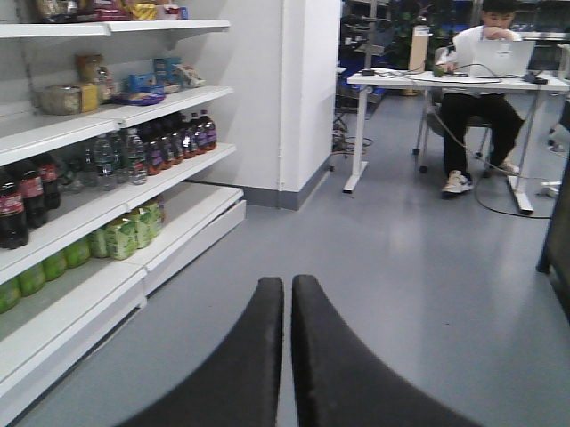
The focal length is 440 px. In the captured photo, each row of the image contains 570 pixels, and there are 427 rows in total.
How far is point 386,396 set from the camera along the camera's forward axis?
0.066 m

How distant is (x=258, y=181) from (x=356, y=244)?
0.747 meters

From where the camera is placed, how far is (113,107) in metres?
1.714

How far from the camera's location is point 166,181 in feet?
5.987

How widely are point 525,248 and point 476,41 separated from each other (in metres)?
1.357

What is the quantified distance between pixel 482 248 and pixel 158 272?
1534mm

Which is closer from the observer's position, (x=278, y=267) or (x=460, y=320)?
(x=460, y=320)

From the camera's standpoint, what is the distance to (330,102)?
10.096 ft

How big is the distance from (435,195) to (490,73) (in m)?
0.797

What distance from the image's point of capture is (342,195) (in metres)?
2.837

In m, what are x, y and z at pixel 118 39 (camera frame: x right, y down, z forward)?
(-0.724, -0.706, 1.964)

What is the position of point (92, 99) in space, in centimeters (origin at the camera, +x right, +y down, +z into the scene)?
(-70.2, -36.9, 163.7)

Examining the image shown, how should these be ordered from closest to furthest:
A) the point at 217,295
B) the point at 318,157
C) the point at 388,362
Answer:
the point at 388,362 → the point at 217,295 → the point at 318,157

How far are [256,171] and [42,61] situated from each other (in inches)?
50.47

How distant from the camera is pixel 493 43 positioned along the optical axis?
260.1 cm

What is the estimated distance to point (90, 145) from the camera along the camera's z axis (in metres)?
1.691

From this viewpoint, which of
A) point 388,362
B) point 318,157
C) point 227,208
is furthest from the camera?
point 318,157

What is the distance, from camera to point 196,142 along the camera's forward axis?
213.6 cm

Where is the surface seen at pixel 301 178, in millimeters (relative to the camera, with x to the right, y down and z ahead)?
(109, -124, 2614)

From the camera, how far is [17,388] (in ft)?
3.943

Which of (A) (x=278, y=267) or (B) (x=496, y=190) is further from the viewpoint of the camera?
(B) (x=496, y=190)

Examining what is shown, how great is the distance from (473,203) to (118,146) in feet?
6.826

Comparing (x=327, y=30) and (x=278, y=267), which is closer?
(x=278, y=267)
